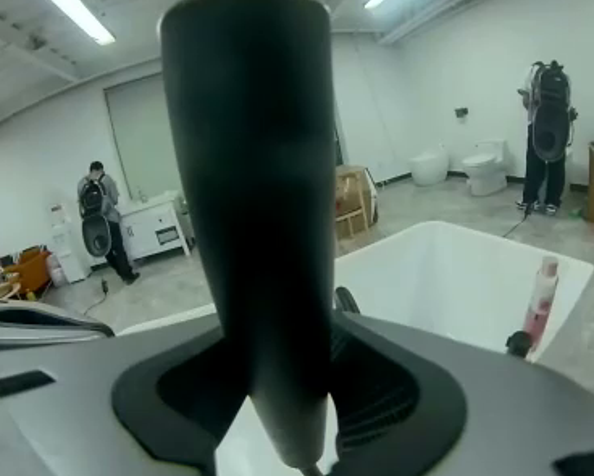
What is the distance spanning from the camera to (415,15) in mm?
2318

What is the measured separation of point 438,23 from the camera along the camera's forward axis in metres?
2.429

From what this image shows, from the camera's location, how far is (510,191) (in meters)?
2.449

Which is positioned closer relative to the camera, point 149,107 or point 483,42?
point 483,42

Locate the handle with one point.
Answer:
(257, 220)

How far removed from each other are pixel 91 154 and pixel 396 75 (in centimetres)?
519.6

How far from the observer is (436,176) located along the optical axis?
3.425 meters

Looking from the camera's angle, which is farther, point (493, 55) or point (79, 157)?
point (79, 157)

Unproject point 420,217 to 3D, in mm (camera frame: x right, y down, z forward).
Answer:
(1411, -206, 2605)

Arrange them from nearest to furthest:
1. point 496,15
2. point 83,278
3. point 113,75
point 496,15 < point 113,75 < point 83,278

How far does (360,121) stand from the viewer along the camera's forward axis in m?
3.681

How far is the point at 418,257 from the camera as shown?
1108 mm

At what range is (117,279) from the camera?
2874 millimetres

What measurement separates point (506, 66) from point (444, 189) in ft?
6.127

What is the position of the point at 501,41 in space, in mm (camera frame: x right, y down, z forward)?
(2561, -2279, 1822)

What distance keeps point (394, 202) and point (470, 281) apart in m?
2.543

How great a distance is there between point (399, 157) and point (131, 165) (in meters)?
4.445

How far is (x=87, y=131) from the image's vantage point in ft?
8.759
